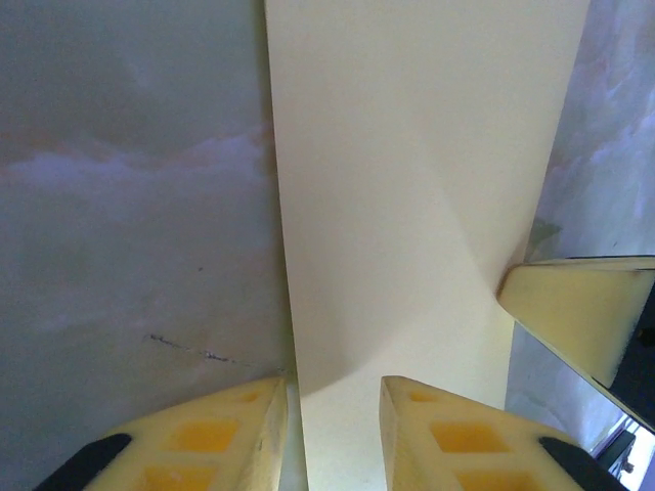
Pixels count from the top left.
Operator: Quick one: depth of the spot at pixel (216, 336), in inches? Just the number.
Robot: 3.1
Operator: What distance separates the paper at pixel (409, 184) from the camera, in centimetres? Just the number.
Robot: 9.8
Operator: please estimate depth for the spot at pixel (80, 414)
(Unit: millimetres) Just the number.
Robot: 67
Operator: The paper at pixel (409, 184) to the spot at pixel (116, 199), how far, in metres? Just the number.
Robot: 0.065
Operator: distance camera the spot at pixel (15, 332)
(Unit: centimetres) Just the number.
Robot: 5.8
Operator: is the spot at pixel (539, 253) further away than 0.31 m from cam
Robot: nope
